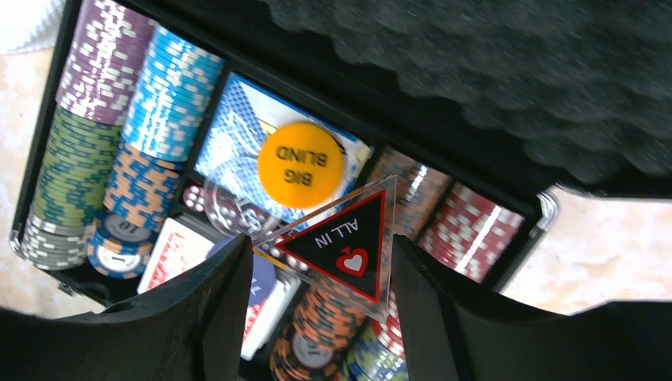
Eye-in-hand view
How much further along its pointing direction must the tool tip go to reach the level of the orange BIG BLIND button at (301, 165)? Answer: 0.055 metres
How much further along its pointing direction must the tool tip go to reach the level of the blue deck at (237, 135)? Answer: 0.076 metres
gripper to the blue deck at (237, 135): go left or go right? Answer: Left
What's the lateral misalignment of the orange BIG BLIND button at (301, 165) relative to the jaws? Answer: Left 0.016 metres
